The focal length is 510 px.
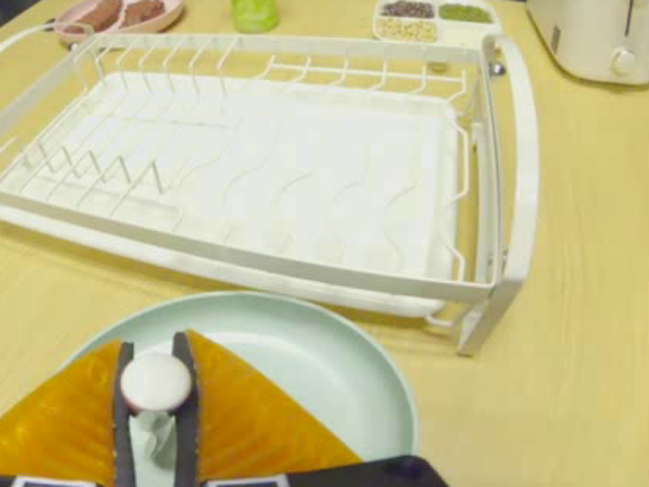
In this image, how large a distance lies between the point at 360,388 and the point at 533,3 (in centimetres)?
59.9

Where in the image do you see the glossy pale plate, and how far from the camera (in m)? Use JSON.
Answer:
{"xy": [321, 357], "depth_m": 0.267}

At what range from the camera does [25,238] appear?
34.8 centimetres

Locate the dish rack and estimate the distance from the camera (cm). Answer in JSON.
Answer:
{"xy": [239, 172], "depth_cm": 38.0}

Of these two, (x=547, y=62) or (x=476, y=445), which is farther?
(x=547, y=62)

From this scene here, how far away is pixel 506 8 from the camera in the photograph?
2.157 feet

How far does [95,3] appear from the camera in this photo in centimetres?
64.2

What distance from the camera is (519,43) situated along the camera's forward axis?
588mm

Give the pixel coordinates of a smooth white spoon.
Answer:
[156, 385]

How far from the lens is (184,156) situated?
0.394m

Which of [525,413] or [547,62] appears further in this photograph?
[547,62]

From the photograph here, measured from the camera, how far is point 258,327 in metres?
0.275

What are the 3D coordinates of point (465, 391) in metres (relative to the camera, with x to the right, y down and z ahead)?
(0.086, 0.098, 0.269)

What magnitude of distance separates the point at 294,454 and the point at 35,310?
282 millimetres

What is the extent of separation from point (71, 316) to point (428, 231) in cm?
24.8

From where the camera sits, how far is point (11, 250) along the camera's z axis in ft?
1.115

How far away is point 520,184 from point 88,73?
48.5 cm

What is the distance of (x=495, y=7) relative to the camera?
0.662m

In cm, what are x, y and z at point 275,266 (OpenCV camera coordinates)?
(-2.6, 1.4, 27.6)

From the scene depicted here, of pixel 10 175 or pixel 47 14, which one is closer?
pixel 10 175
